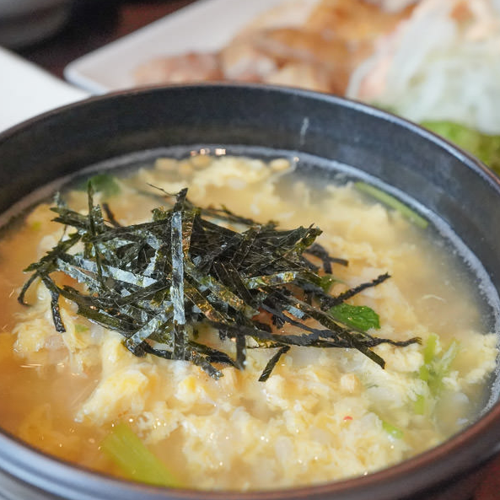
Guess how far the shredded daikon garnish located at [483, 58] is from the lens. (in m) The depth is 0.366 meters.
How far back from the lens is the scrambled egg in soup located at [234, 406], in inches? Maybe 8.0 inches.
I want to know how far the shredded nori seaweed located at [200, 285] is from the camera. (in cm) The camera is 21.3 centimeters from the shredded nori seaweed located at [200, 285].
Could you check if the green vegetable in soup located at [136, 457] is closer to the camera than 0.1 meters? no
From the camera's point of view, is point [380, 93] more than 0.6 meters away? no
